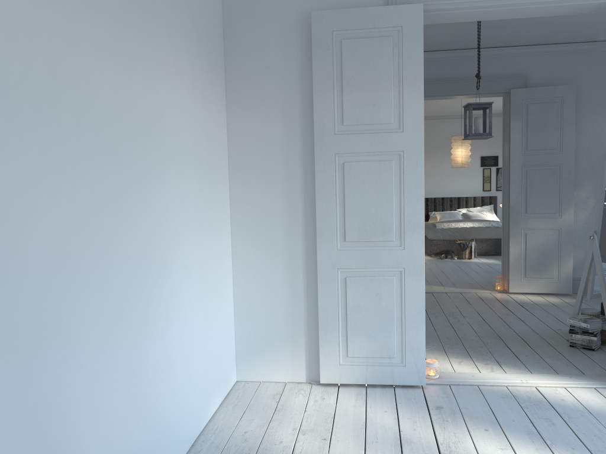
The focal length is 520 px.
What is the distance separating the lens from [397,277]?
3265 mm

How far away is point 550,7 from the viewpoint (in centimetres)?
314

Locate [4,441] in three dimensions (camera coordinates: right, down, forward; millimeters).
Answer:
(-739, 507, 1299)

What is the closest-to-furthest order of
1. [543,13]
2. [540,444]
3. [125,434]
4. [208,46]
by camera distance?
[125,434] → [540,444] → [208,46] → [543,13]

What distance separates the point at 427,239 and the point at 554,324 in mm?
5277

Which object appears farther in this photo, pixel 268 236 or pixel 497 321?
pixel 497 321

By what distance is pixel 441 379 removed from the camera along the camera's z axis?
11.2 feet

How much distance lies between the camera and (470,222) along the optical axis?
31.7 feet

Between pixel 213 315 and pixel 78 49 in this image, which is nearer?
pixel 78 49

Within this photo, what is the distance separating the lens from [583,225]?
603 cm

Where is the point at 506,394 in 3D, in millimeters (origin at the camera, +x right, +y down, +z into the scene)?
(1230, 957, 3175)

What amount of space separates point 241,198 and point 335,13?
1275mm

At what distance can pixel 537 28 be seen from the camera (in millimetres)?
5203

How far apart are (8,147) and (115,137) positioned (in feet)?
1.92

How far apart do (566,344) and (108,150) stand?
3756 millimetres

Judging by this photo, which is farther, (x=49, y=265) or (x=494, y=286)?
(x=494, y=286)

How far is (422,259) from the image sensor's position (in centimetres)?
323

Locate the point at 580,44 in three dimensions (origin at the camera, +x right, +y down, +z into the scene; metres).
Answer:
(3.06, -2.11, 5.77)

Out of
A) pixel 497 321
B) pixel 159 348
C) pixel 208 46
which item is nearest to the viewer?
pixel 159 348

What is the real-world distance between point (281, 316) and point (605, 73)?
4.86 meters

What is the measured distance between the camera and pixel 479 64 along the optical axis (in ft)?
15.9

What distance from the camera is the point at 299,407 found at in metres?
3.06

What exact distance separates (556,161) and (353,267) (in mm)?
3746
